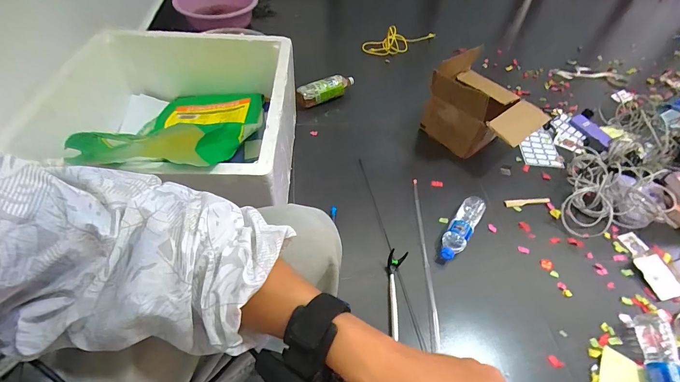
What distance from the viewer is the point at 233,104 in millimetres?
933

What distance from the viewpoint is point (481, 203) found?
90.4cm

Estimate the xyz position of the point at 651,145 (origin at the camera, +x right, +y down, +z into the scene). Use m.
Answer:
(1.049, -0.152, 1.077)

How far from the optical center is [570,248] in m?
0.875

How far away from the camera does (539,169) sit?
105.7 centimetres

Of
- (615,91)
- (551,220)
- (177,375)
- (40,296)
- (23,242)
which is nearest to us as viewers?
(23,242)

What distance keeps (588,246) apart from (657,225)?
9.33 inches

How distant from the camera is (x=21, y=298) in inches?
9.28

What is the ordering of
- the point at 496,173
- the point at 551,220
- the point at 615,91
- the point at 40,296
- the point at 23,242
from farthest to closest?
1. the point at 615,91
2. the point at 496,173
3. the point at 551,220
4. the point at 40,296
5. the point at 23,242

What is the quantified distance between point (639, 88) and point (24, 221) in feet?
6.188

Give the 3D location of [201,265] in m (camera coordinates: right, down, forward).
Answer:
(-0.110, 0.059, 0.253)

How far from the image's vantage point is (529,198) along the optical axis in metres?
0.973

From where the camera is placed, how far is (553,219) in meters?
0.922

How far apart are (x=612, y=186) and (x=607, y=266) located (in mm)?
252

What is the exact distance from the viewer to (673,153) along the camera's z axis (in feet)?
3.362

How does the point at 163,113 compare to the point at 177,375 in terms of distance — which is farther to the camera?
the point at 163,113

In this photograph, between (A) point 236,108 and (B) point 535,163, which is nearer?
(A) point 236,108

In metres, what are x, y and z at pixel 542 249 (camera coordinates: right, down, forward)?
(0.552, 0.160, 0.873)

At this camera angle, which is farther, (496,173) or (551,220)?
(496,173)

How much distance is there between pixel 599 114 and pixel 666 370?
0.885 metres

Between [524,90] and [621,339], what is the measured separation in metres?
0.965

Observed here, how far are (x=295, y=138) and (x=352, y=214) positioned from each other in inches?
14.20

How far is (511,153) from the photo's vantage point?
1.079 meters
